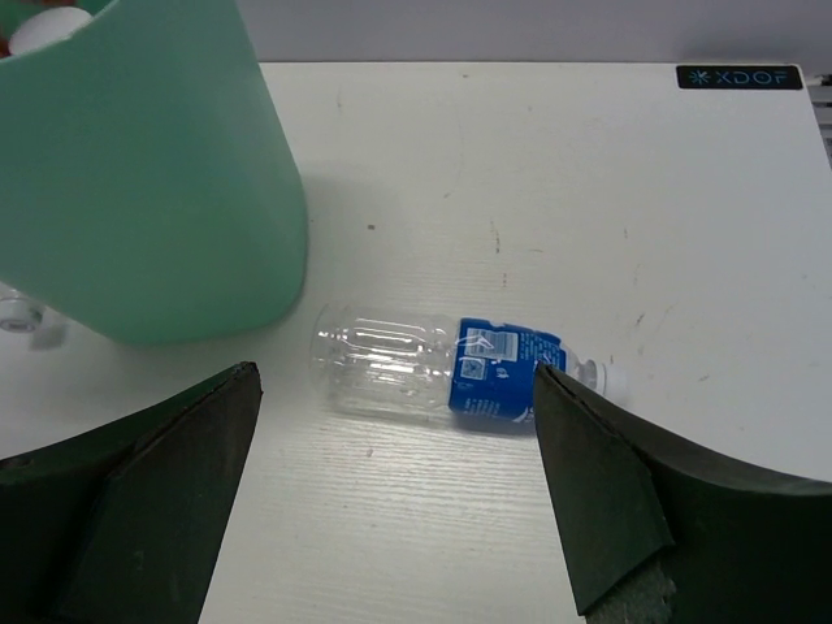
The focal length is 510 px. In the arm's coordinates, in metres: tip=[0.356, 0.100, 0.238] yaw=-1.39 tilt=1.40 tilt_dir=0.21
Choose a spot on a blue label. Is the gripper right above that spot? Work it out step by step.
Blue label: at (498, 356)
Going straight down, the gripper lands at: (445, 504)
Error right in the picture ≈ 0.039 m
Error up in the picture ≈ 0.078 m
Picture right, in the arm's axes = (cos(yaw), sin(yaw)) = (cos(-1.39), sin(-1.39)) = (0.180, -0.984)
Picture up, in the arm's axes = (-sin(yaw), cos(yaw)) = (0.984, 0.180)
Move = error right * picture right + error up * picture up = 0.039 * (0.180, -0.984) + 0.078 * (0.984, 0.180) = (0.084, -0.024) m
Goal = tip + move = (0.356, 0.100) + (0.084, -0.024) = (0.440, 0.076) m
Length of the move = sqrt(0.084^2 + (-0.024)^2) = 0.087 m
Lined up (within 0.02 m)? 0.087 >= 0.02, so no
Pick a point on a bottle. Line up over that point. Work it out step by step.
Bottle: at (380, 360)
Going straight down, the gripper lands at: (445, 504)
Error right in the picture ≈ -0.049 m
Error up in the picture ≈ 0.105 m
Picture right, in the arm's axes = (cos(yaw), sin(yaw)) = (cos(-1.39), sin(-1.39)) = (0.180, -0.984)
Picture up, in the arm's axes = (-sin(yaw), cos(yaw)) = (0.984, 0.180)
Move = error right * picture right + error up * picture up = -0.049 * (0.180, -0.984) + 0.105 * (0.984, 0.180) = (0.095, 0.067) m
Goal = tip + move = (0.356, 0.100) + (0.095, 0.067) = (0.451, 0.167) m
Length of the move = sqrt(0.095^2 + 0.067^2) = 0.116 m
Lined up before the move (within 0.02 m)? 0.116 >= 0.02, so no
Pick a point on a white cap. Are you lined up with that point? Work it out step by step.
White cap: at (53, 25)
Going straight down, the gripper lands at: (445, 504)
Error right in the picture ≈ -0.163 m
Error up in the picture ≈ 0.173 m
Picture right, in the arm's axes = (cos(yaw), sin(yaw)) = (cos(-1.39), sin(-1.39)) = (0.180, -0.984)
Picture up, in the arm's axes = (-sin(yaw), cos(yaw)) = (0.984, 0.180)
Move = error right * picture right + error up * picture up = -0.163 * (0.180, -0.984) + 0.173 * (0.984, 0.180) = (0.141, 0.192) m
Goal = tip + move = (0.356, 0.100) + (0.141, 0.192) = (0.497, 0.292) m
Length of the move = sqrt(0.141^2 + 0.192^2) = 0.238 m
Lined up (within 0.02 m)? 0.238 >= 0.02, so no
